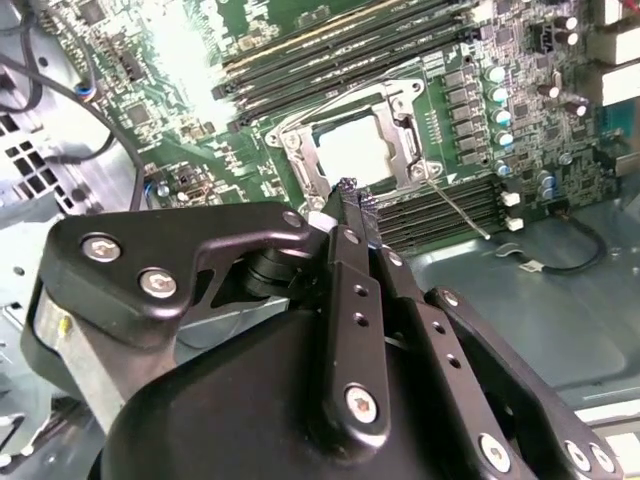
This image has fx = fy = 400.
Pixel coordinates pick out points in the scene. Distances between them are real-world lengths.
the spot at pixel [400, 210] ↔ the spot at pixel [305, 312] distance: 8 inches
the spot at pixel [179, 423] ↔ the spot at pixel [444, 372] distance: 2 inches
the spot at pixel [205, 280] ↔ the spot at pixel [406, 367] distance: 2 inches
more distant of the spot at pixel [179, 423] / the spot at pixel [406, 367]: The spot at pixel [406, 367]
